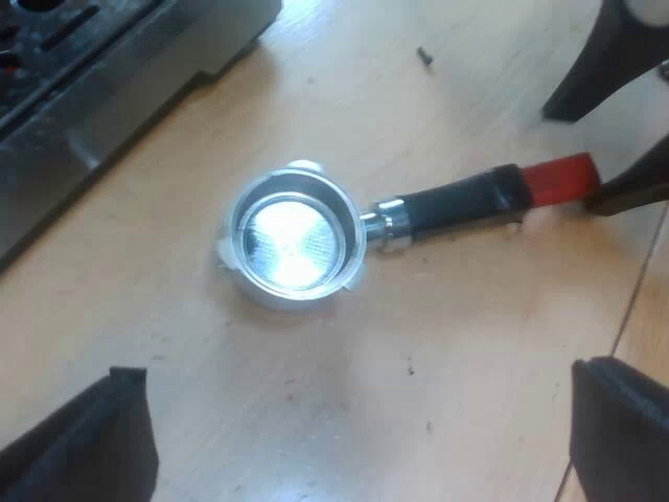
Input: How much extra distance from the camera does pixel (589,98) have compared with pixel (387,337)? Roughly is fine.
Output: about 50 mm
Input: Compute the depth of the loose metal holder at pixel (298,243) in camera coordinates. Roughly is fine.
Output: about 293 mm
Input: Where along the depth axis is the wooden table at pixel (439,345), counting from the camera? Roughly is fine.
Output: about 303 mm
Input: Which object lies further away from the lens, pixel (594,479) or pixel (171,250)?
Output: pixel (171,250)
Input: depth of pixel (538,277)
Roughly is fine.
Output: about 335 mm
